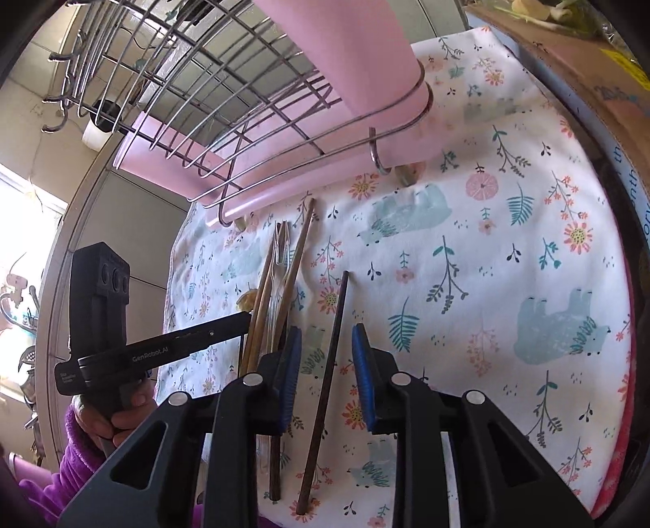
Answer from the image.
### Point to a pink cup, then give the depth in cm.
(349, 61), 9.7 cm

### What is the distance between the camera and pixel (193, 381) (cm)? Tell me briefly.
Pixel (193, 381) appears at a camera distance of 24.3 cm.

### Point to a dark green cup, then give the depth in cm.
No dark green cup in view, so I can't say.

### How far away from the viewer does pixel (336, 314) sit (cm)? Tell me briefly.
Pixel (336, 314) sits 17.1 cm from the camera.

